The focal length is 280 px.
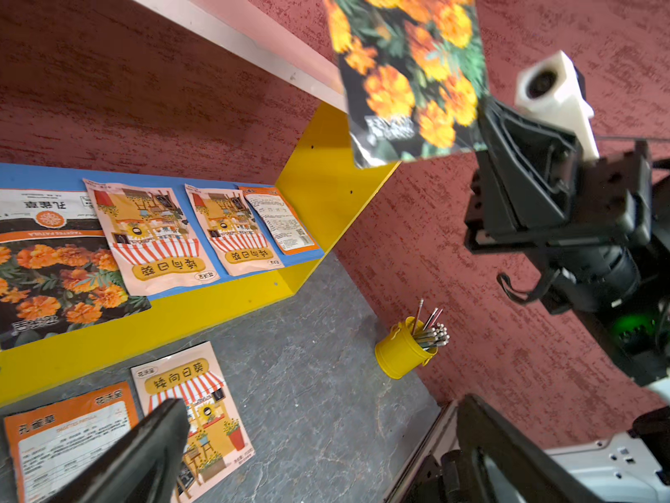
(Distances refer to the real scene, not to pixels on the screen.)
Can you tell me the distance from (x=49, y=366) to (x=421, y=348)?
618mm

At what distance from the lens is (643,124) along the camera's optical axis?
0.552 metres

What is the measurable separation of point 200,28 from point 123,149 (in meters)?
0.518

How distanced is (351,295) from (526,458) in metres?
0.750

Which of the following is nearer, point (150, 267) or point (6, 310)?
point (6, 310)

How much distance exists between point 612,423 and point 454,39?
0.802m

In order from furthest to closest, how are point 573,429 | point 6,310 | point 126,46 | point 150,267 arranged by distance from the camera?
point 573,429, point 126,46, point 150,267, point 6,310

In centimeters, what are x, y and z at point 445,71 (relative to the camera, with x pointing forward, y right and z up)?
(14.1, 5.4, 8.3)

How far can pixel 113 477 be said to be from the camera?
6.2cm

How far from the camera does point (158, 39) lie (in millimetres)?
446

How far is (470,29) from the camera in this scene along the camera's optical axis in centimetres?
14.6

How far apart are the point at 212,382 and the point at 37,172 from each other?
0.338 meters

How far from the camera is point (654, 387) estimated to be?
244 millimetres

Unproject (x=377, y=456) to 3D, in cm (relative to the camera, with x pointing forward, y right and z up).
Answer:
(52.8, 7.7, -35.4)

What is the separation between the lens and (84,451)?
29.6 centimetres

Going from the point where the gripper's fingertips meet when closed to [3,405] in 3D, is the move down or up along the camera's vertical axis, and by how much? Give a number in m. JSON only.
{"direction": "down", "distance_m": 0.103}

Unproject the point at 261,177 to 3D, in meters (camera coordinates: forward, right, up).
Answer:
(0.821, -0.218, 0.203)

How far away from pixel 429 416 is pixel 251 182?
2.411ft

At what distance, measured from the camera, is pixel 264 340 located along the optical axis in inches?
20.95

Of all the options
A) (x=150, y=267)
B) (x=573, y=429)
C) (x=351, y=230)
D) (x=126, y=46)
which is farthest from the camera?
(x=351, y=230)

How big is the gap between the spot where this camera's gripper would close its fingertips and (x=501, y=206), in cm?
16.3

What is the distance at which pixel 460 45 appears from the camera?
144mm

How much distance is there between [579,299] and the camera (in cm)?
23.2

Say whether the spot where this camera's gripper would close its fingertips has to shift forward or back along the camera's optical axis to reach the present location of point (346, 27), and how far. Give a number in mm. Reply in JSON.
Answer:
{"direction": "forward", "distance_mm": 23}

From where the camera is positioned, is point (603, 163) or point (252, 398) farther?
point (252, 398)

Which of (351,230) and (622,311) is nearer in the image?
(622,311)

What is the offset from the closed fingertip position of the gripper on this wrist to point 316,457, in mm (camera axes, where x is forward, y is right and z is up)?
(359, -27, -260)
